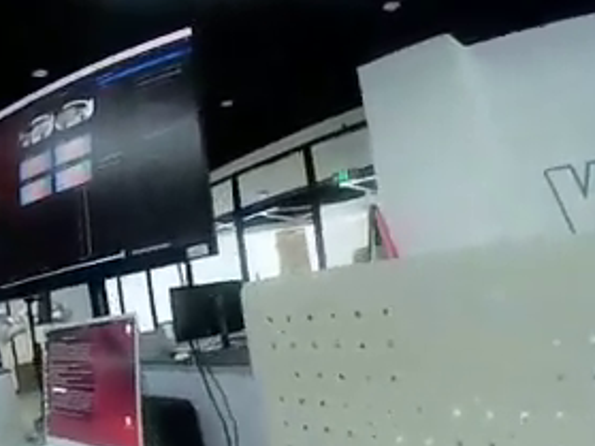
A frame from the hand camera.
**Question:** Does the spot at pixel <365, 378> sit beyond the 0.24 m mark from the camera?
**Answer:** Yes

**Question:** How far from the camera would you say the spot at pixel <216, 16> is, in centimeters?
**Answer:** 245.9 cm

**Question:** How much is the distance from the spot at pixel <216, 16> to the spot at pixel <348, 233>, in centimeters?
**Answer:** 229.6 cm

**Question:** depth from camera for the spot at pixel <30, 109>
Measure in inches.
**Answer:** 26.7 in

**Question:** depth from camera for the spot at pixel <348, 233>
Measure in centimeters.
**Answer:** 406.5 cm

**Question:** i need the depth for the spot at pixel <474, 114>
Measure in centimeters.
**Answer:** 258.5 cm

